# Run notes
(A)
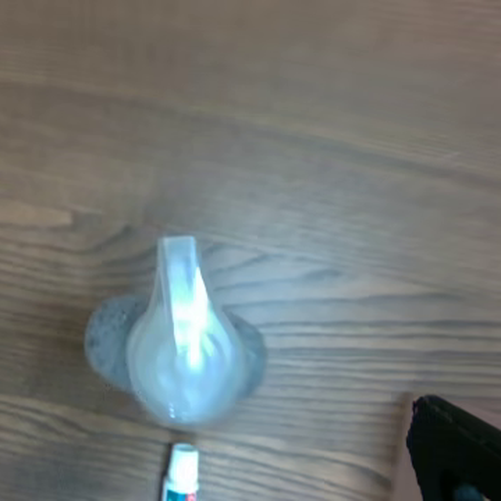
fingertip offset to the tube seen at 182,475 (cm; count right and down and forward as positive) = -0.5, +16.4, +11.1
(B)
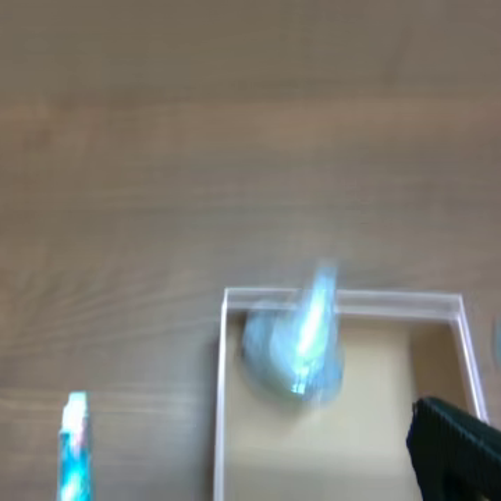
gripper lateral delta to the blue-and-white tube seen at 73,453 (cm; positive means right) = -10.7
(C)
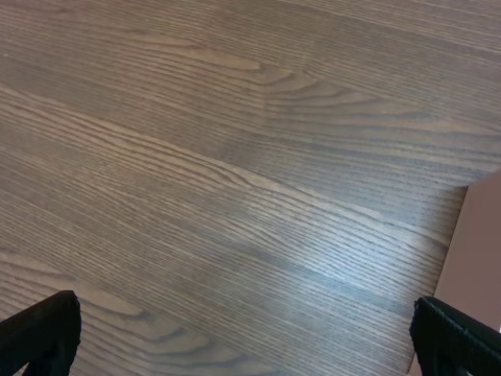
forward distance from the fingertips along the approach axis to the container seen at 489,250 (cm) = 12.9
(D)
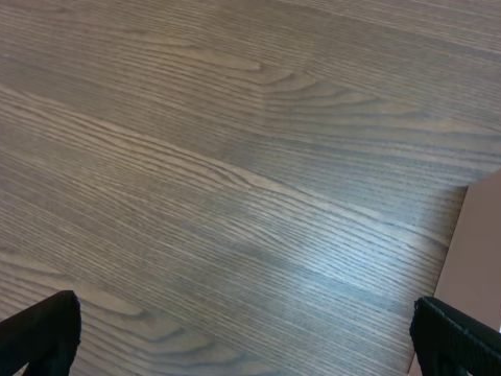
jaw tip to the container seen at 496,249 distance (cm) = 22.4
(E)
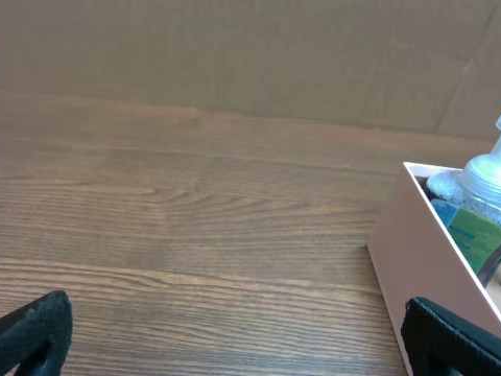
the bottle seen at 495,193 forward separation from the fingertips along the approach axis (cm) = 15.1
